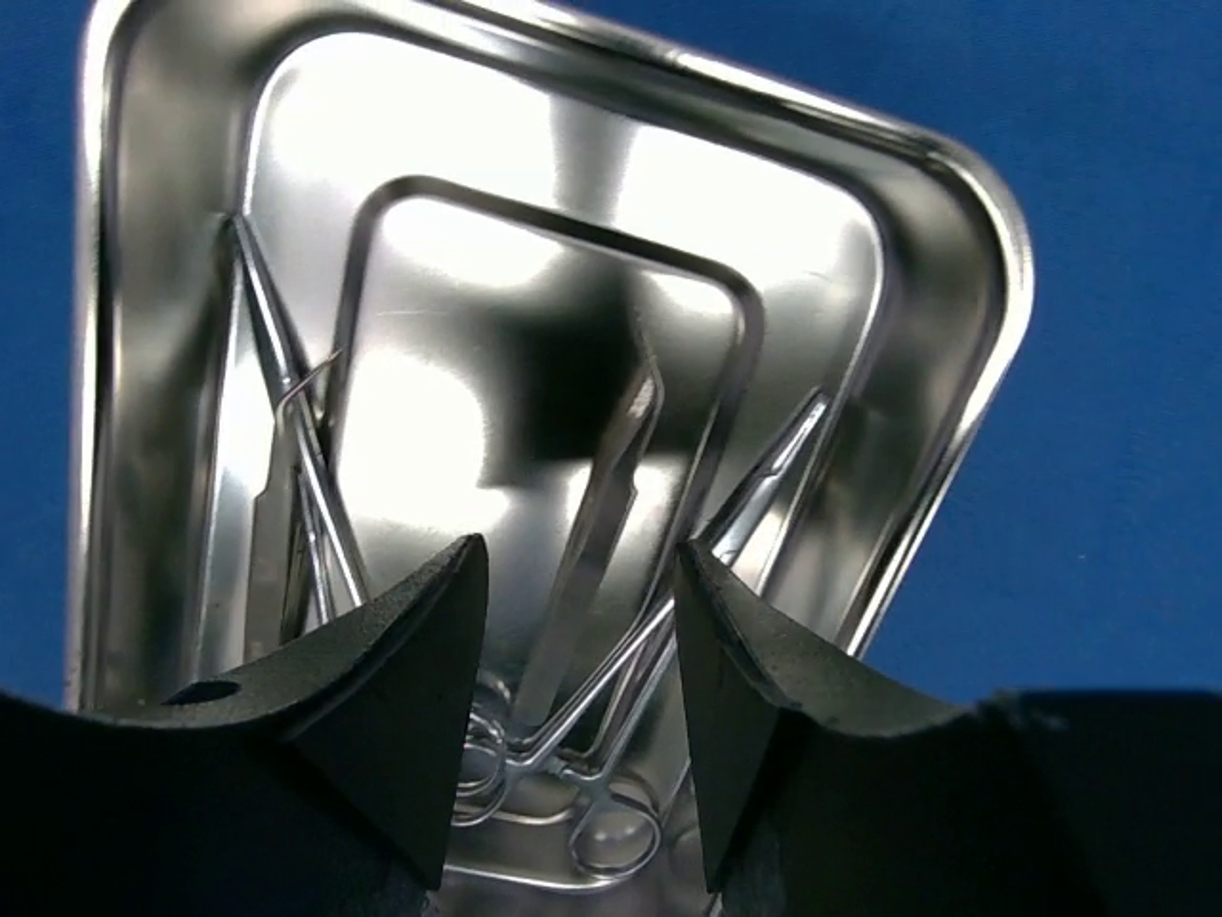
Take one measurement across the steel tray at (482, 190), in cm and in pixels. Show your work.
True size ≈ 16.4 cm
Edge pixels: (77, 354), (1012, 354)
Size in pixels = 1012 − 77 = 935 px
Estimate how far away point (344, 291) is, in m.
0.17
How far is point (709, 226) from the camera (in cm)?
16.5
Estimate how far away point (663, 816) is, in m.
0.23
